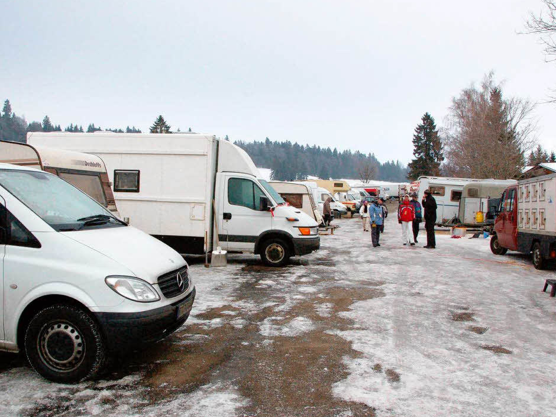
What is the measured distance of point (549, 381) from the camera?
13.4ft

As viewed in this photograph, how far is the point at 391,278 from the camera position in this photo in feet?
31.0

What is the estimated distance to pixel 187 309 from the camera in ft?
14.8

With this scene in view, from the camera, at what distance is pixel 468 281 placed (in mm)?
9231

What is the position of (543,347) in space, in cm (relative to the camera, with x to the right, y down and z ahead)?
(305, 160, 510)

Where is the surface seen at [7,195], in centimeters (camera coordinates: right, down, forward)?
(-239, -11, 402)

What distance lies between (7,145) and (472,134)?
42.6 metres

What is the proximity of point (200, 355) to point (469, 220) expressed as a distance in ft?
74.2

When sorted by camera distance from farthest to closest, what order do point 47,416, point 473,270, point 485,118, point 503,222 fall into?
point 485,118
point 503,222
point 473,270
point 47,416

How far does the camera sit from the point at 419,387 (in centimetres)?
392

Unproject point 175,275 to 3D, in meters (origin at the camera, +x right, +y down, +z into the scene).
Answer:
(-1.00, 0.66, 4.43)

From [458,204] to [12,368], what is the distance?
25738mm

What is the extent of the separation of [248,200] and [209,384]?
7088 millimetres

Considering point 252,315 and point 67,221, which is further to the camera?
point 252,315

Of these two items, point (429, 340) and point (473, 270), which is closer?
point (429, 340)

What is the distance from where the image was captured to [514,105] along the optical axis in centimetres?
4059

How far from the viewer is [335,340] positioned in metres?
5.19

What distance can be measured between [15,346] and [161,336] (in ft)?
3.97

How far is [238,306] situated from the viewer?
678 centimetres

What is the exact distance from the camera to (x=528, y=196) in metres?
11.9

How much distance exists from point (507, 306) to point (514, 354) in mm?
2545

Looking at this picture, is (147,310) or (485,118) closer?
(147,310)

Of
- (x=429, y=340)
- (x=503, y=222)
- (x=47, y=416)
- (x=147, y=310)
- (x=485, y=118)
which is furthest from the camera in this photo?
(x=485, y=118)
